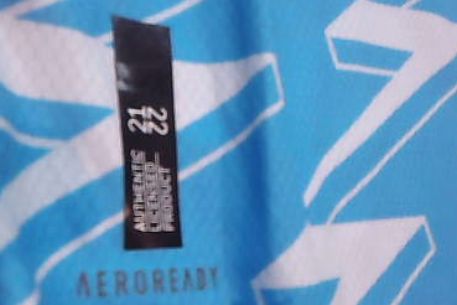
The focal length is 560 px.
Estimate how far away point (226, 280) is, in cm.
13.1
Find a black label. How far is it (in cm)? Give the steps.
Pixel: (143, 45)
Edge pixels: (141, 22), (153, 246)
Size in pixels = sqrt((153 - 141)^2 + (246 - 22)^2) = 224 px
Real size ≈ 4.9 cm
Distance = focal length * real size / size in pixels = 560 * 4.9 / 224 = 12.2 cm
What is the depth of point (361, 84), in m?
0.156
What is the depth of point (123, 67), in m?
0.119
